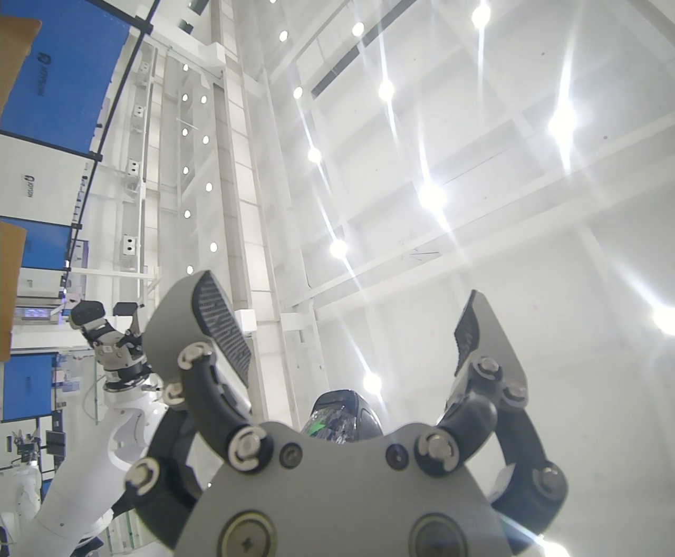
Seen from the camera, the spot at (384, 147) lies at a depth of 471.1cm.
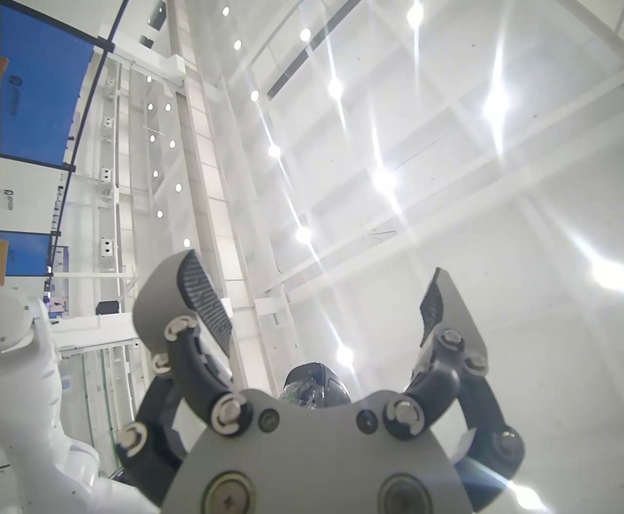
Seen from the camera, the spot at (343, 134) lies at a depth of 460.0cm.
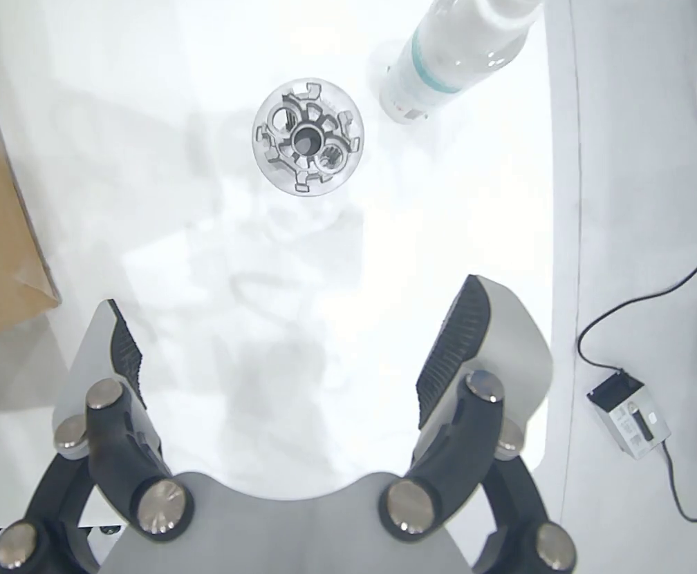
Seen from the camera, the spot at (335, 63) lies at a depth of 20.7cm.
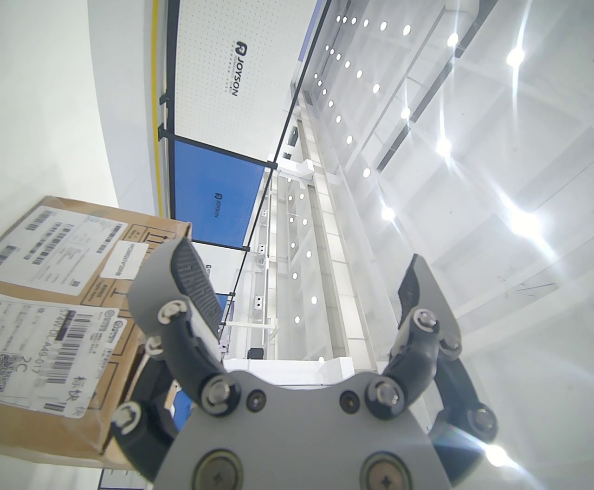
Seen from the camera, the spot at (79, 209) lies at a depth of 23.6cm.
